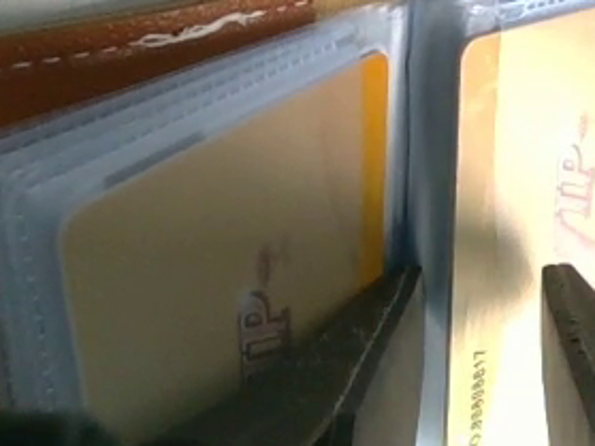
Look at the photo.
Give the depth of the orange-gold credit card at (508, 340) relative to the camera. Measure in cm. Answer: 16.6 centimetres
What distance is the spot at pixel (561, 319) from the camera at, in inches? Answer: 4.4 inches
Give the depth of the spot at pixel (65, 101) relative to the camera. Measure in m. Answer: 0.106 metres
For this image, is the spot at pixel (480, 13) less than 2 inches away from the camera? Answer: No
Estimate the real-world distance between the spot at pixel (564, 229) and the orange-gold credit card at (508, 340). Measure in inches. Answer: 0.9 inches
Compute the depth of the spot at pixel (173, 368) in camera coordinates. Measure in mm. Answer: 121 millimetres
